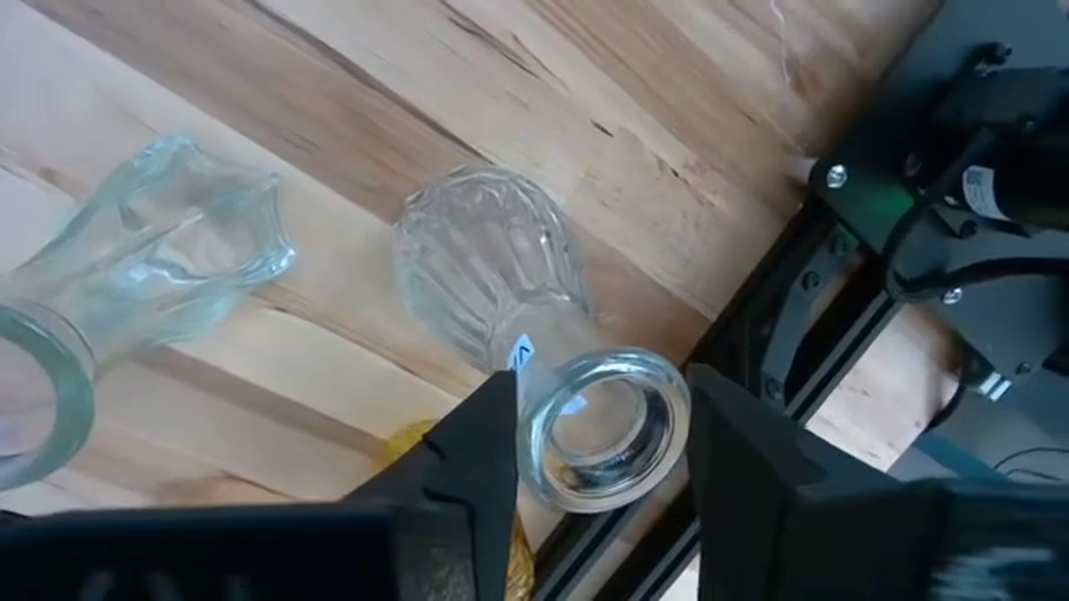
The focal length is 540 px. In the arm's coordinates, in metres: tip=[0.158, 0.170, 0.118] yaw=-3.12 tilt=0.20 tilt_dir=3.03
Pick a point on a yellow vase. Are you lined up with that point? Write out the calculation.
Yellow vase: pixel (521, 570)
Going straight down, the gripper lands at: (511, 229)
Offset right in the image: about -0.009 m
Offset up in the image: about -0.108 m
Image right, in the arm's axes = (cos(yaw), sin(yaw)) = (cos(-3.12), sin(-3.12)) = (-1.000, -0.022)
Image up, in the arm's axes = (-sin(yaw), cos(yaw)) = (0.022, -1.000)
Move = offset right * image right + offset up * image up = -0.009 * (-1.000, -0.022) + (-0.108) * (0.022, -1.000) = (0.007, 0.108) m
Goal = tip + move = (0.158, 0.170) + (0.007, 0.108) = (0.165, 0.278) m
Length of the move = sqrt(0.007^2 + 0.108^2) = 0.108 m
Lined up (within 0.02 m)? 0.108 >= 0.02, so no
